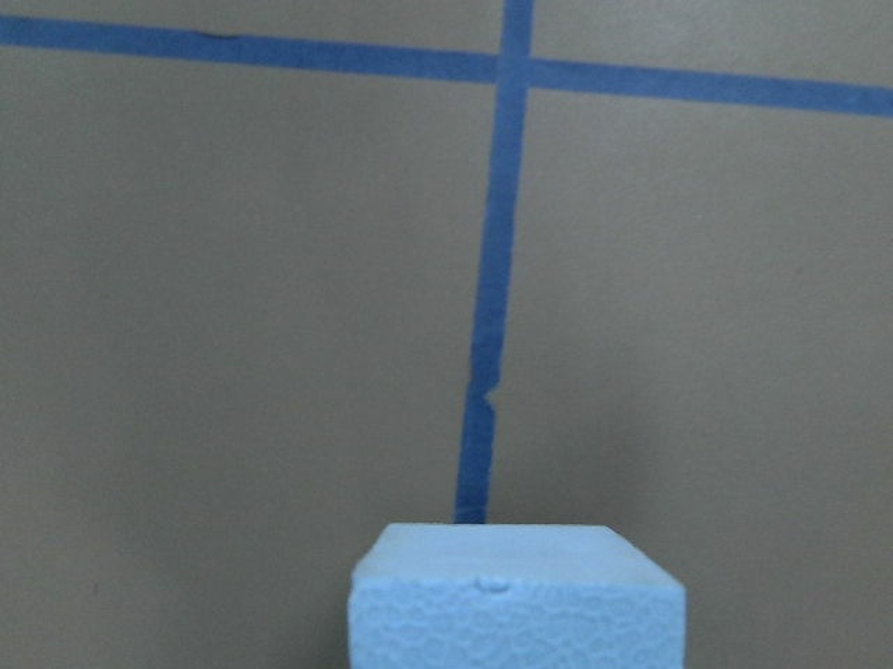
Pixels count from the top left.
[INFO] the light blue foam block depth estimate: 11.8 cm.
